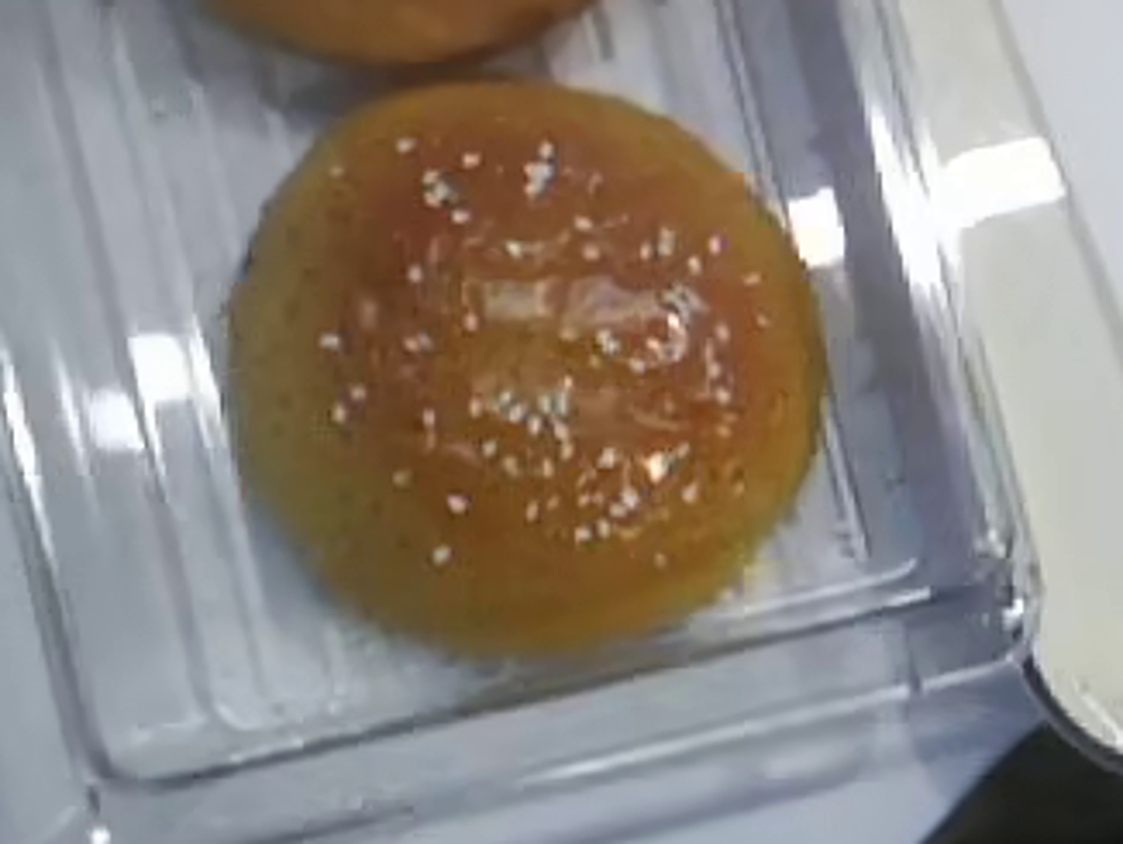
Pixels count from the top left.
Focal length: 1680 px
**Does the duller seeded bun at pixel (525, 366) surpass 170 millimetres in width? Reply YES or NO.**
NO

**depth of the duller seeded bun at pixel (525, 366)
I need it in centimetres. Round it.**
approximately 22 centimetres

